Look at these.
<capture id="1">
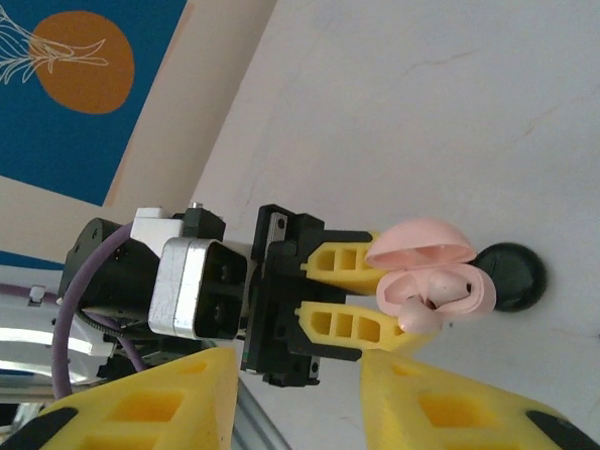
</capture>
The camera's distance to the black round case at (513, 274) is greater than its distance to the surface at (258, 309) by 5.5 cm.
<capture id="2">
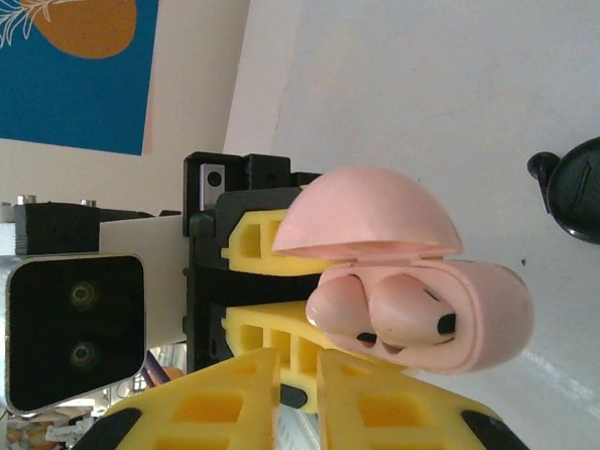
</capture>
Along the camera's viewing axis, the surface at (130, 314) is 12.8 cm out.
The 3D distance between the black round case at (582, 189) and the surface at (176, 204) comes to 69.3 cm.
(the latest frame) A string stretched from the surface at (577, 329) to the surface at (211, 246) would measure 18.3 cm.
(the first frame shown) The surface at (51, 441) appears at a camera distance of 5.4 cm.
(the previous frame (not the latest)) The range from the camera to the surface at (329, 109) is 51.0 cm.
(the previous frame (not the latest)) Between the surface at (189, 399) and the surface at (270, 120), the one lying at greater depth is the surface at (270, 120).
